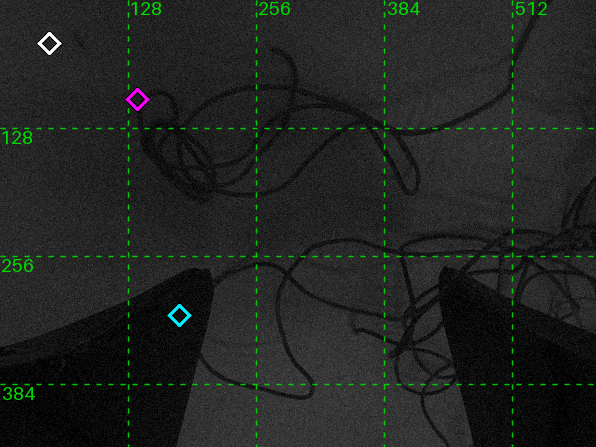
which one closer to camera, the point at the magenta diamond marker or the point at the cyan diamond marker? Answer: point at the cyan diamond marker
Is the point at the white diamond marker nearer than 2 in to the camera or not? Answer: no
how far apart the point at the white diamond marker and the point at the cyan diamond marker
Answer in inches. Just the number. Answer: 3.8
